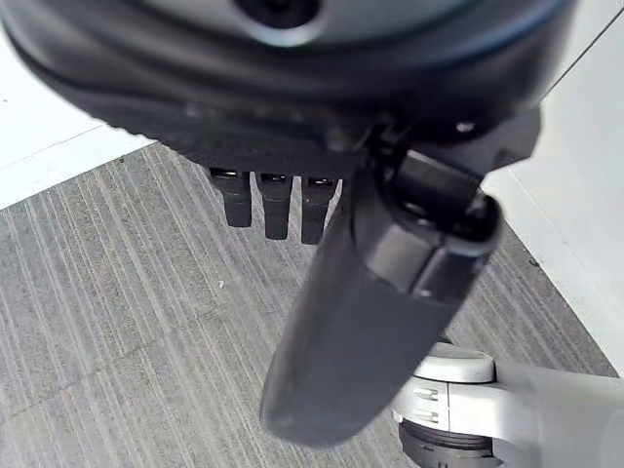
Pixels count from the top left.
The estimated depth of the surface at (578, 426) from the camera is 0.209 m.
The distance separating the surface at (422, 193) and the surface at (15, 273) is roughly 0.898 m.
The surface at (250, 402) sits 0.585 m from the camera.
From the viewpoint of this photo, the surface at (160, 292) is 0.628 m away.
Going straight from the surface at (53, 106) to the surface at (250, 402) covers 0.679 m.
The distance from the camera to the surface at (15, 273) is 0.629 m.
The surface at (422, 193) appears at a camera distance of 0.054 m.
